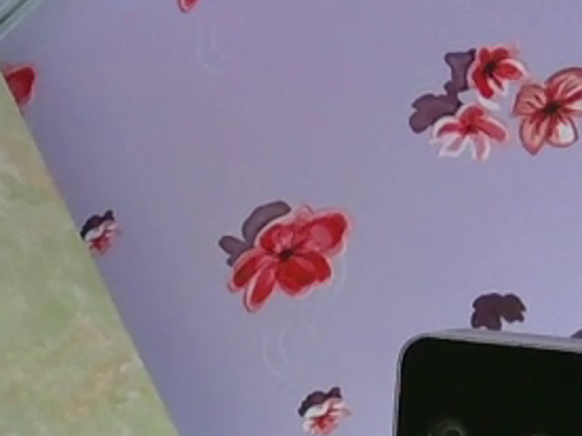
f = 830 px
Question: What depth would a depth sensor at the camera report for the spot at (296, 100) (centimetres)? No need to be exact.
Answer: The camera is 73 centimeters from the spot at (296, 100).

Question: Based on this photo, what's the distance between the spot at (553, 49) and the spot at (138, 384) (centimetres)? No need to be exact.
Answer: Roughly 41 centimeters.

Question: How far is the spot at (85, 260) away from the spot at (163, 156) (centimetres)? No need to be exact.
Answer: About 13 centimeters, straight-line.

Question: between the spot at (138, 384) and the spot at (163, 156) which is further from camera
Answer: The spot at (163, 156), I'd say.

